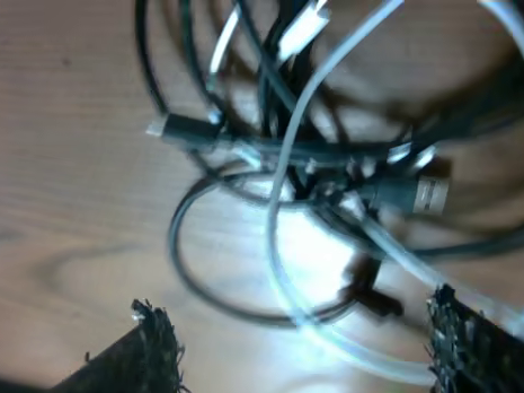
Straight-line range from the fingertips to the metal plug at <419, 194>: 8 cm.
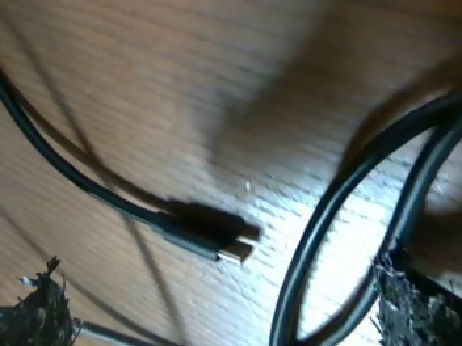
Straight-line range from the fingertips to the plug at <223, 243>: 3 cm.
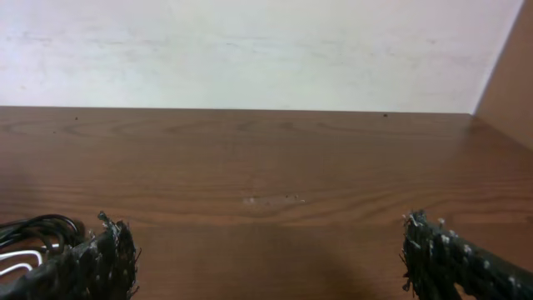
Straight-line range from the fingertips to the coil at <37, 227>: 33 cm.
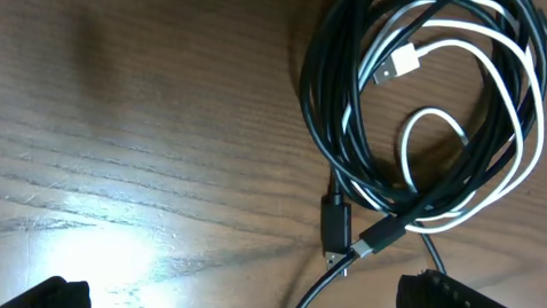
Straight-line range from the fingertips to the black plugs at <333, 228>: 12 cm.
